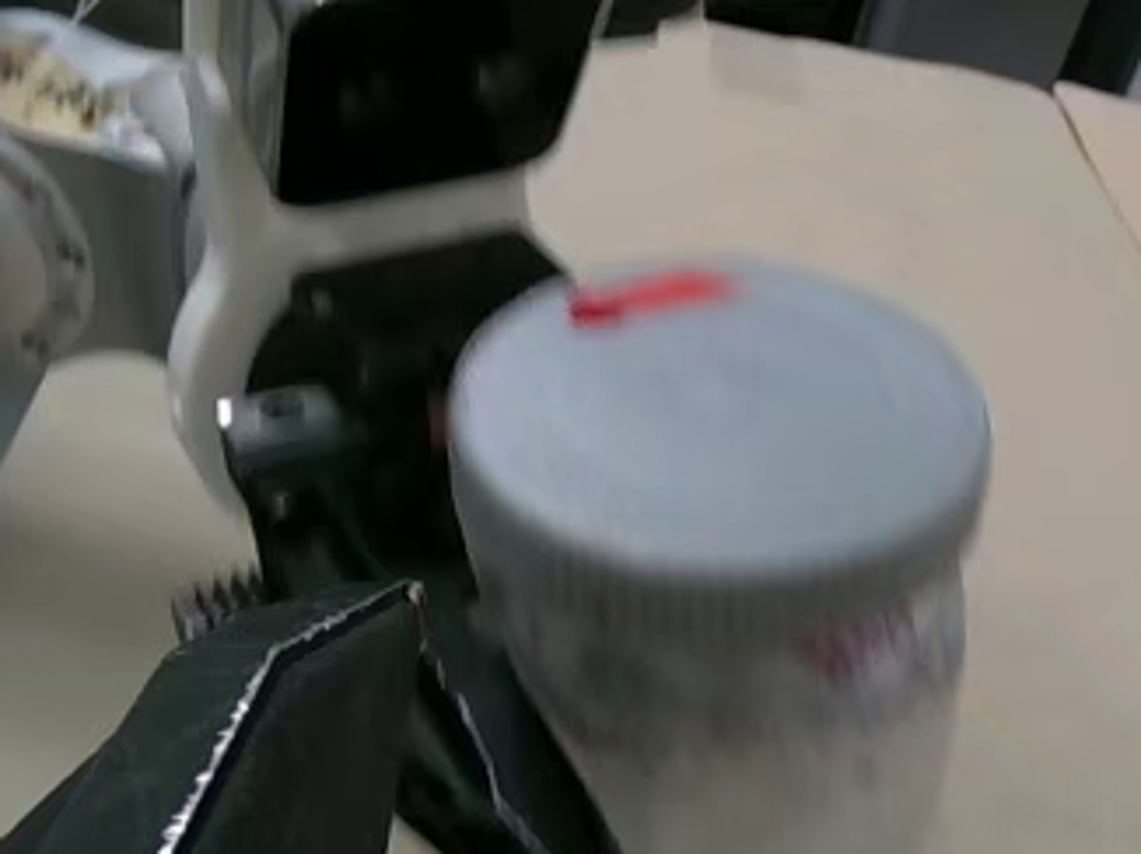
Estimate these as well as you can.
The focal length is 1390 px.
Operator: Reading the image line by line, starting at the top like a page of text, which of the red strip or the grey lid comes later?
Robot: the grey lid
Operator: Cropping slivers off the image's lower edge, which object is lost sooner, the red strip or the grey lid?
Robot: the grey lid
